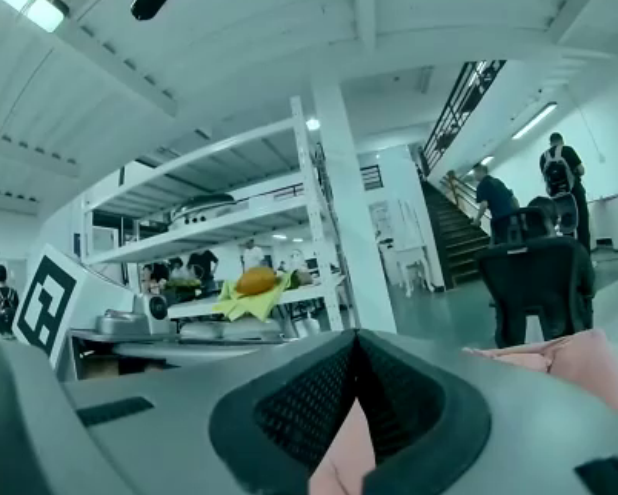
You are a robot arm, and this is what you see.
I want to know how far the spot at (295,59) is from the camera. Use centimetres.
170.3cm from the camera.
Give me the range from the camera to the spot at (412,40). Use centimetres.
Around 141.8cm.
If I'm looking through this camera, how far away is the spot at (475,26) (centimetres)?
Roughly 121.2cm.
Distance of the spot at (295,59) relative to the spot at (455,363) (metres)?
Estimated: 2.367m.
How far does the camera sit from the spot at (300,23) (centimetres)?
Its depth is about 138.1cm.
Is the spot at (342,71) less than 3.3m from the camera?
Yes.
